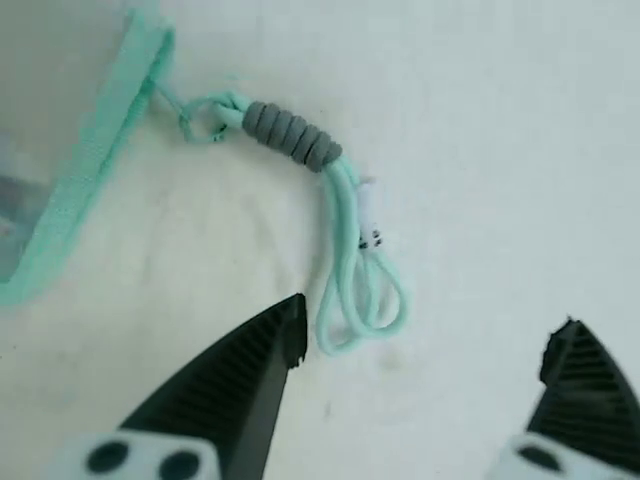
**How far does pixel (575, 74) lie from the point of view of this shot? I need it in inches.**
8.2

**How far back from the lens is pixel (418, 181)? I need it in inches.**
8.2

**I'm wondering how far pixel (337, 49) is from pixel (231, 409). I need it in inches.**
6.0

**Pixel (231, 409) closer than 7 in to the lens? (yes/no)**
Yes

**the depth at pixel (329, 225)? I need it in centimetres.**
20.9

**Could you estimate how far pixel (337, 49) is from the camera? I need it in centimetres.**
18.9

